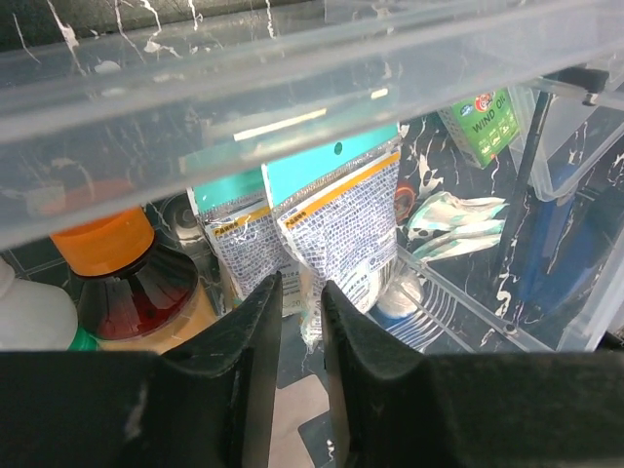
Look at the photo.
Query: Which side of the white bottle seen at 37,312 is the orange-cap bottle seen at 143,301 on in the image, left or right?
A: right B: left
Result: A
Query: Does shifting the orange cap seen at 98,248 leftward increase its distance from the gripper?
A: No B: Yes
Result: B
